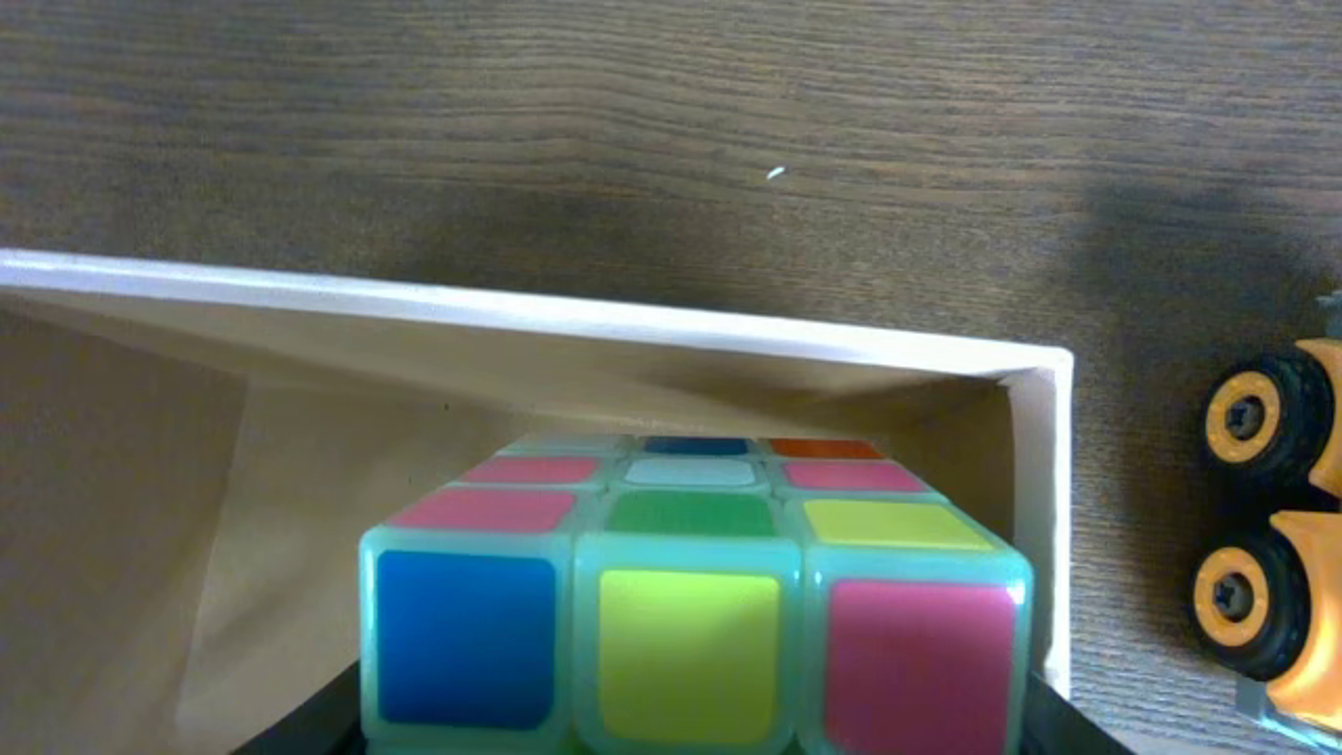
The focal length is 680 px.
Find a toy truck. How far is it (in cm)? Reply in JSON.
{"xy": [1265, 605], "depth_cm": 14.8}
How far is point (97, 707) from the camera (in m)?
0.157
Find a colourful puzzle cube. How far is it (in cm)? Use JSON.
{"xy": [464, 565], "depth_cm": 5.7}
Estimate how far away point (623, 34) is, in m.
0.217
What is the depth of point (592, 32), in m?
0.218
